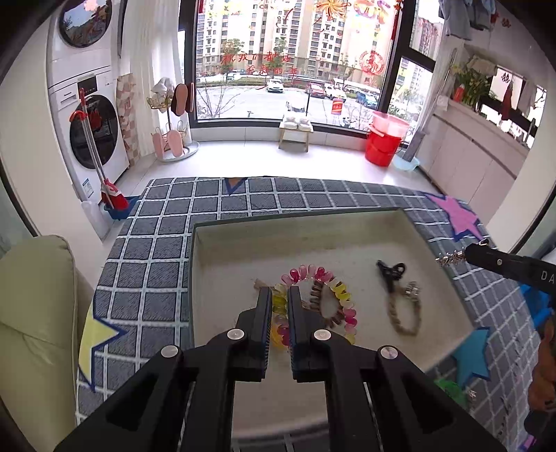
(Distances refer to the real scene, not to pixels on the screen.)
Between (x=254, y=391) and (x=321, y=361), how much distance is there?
0.12m

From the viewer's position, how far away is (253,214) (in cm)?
29.1

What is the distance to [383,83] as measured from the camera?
55.79 inches

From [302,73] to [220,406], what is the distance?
6.510ft

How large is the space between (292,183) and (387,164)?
69.06 inches

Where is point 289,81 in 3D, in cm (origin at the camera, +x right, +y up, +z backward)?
(8.0, 132.3, -146.2)

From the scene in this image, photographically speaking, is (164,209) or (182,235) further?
(164,209)

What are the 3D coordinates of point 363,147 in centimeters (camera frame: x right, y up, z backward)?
(81.2, 88.0, -185.3)

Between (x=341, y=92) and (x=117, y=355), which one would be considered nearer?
(x=117, y=355)

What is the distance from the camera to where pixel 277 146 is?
5.644 feet

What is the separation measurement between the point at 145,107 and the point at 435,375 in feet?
6.43

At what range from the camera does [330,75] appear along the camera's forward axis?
4.643ft

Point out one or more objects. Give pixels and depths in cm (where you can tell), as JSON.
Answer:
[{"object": "grey checked rug", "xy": [167, 236], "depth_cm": 24.8}, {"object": "braided tan cord bracelet", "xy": [403, 313]}]

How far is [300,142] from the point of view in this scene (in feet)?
5.59

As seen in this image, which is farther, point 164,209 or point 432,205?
point 432,205

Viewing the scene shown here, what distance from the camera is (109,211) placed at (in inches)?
36.70

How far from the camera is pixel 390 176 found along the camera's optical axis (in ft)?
5.27

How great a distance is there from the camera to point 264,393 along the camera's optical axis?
14.3 centimetres
